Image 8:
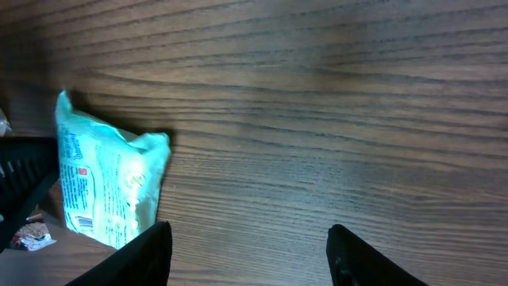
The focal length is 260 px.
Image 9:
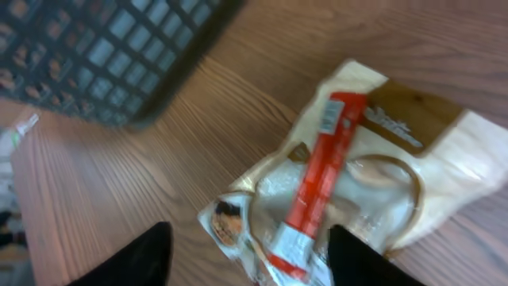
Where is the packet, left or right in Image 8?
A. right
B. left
B
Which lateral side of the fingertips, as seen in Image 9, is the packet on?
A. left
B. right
B
